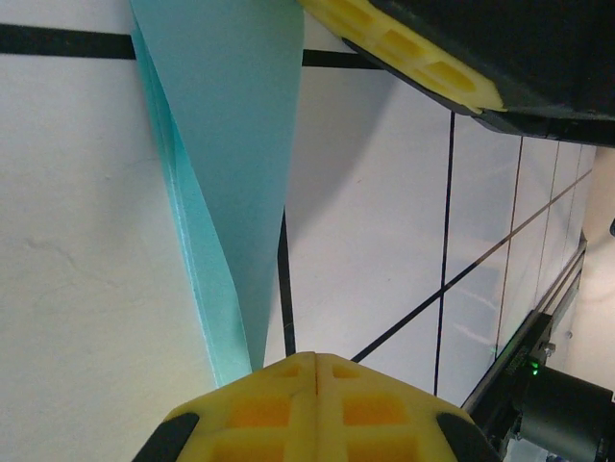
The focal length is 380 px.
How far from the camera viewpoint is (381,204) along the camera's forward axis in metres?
0.13

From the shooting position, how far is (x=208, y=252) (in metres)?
0.08

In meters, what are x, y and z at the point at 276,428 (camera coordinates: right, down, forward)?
(-0.005, 0.031, 0.060)

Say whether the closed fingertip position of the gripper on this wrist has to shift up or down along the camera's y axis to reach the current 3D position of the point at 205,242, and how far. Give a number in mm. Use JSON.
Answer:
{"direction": "up", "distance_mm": 32}

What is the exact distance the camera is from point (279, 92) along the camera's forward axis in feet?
0.29

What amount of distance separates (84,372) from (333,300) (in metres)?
0.07

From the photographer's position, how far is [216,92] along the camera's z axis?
77 mm

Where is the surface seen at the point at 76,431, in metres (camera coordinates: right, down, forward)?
(-0.044, 0.038, 0.072)

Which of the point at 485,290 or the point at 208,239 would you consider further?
the point at 485,290

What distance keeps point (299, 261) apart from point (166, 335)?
4.1 cm

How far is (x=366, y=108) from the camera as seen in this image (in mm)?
116

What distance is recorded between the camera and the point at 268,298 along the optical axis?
0.10 m

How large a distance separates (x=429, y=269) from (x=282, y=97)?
4.40 inches

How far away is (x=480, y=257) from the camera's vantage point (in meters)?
0.22

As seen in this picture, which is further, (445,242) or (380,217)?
(445,242)

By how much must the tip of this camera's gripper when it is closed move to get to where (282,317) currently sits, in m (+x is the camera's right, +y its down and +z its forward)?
(-0.008, -0.011, 0.013)

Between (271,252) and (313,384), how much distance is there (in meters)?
0.04

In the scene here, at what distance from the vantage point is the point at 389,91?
123 millimetres

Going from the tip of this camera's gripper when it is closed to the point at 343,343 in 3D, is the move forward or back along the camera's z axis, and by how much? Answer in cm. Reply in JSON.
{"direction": "forward", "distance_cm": 3.8}

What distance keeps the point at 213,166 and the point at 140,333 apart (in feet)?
0.12

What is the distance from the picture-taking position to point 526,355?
0.32m

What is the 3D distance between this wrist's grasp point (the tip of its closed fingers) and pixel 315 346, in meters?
0.03

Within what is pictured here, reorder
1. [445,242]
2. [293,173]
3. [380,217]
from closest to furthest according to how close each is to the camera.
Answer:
[293,173] → [380,217] → [445,242]

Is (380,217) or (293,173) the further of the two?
(380,217)

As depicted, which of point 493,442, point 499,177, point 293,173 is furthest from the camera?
point 493,442

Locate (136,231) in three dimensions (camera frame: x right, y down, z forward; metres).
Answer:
(-0.032, 0.000, 0.073)
